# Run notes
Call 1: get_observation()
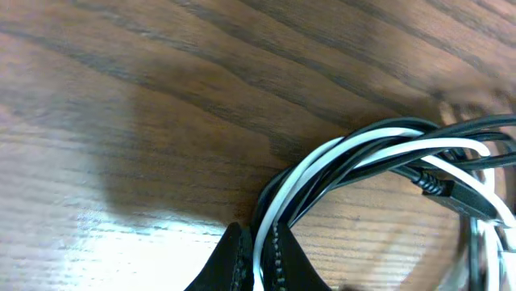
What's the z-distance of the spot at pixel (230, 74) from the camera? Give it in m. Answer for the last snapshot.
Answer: approximately 0.089 meters
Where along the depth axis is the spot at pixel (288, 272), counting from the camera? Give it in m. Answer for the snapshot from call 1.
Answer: approximately 0.063 meters
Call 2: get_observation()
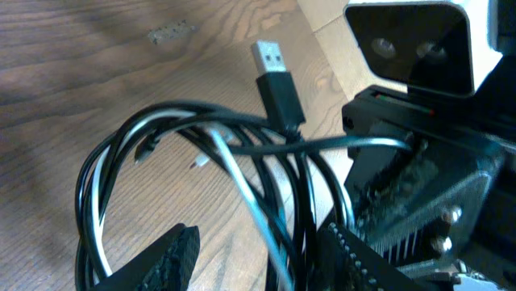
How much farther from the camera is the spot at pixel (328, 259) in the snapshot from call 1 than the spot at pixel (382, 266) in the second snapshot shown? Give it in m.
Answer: 0.056 meters
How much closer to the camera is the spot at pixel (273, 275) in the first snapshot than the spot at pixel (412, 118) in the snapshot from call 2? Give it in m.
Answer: 0.028 meters
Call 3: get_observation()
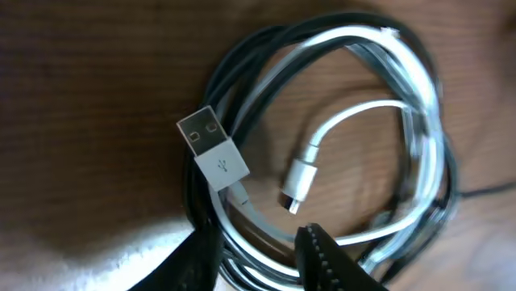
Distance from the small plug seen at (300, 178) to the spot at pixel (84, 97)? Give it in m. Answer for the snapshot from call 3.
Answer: approximately 0.089 meters
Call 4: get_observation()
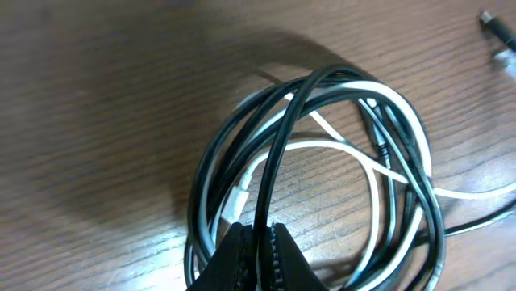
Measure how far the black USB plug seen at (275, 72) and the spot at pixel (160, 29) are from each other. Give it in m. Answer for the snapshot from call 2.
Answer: approximately 0.266 meters
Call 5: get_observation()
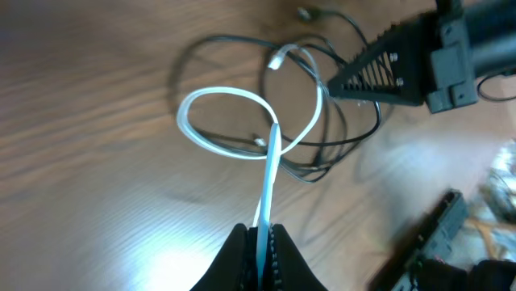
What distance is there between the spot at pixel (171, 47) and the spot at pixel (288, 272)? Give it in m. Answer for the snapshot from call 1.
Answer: approximately 0.073 meters
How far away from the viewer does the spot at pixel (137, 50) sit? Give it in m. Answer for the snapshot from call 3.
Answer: approximately 0.085 meters
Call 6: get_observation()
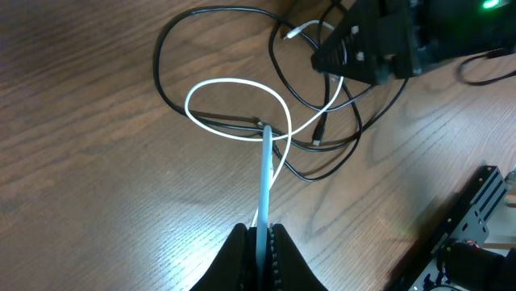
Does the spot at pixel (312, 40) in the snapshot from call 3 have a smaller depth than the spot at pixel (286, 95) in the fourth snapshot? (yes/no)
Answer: yes
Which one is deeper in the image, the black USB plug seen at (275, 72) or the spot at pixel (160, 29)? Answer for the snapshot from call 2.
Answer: the spot at pixel (160, 29)
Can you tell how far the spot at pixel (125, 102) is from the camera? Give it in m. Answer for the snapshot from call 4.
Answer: approximately 0.124 meters
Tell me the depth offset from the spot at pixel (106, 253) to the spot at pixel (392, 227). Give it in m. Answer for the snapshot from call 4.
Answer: approximately 0.037 meters
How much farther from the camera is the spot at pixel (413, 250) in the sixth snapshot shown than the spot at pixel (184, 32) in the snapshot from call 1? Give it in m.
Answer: 0.333 meters
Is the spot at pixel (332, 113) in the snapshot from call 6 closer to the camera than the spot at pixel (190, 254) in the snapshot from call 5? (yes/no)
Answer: no
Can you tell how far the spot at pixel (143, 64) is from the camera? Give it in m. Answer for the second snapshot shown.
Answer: approximately 0.273 meters
